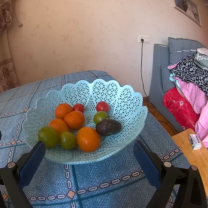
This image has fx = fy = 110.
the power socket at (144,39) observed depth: 99.8 centimetres
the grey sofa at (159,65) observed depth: 109.4 centimetres
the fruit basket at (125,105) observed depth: 21.5 centimetres
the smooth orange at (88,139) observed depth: 15.5 centimetres
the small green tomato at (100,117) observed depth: 19.6 centimetres
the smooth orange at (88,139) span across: 3.5 centimetres
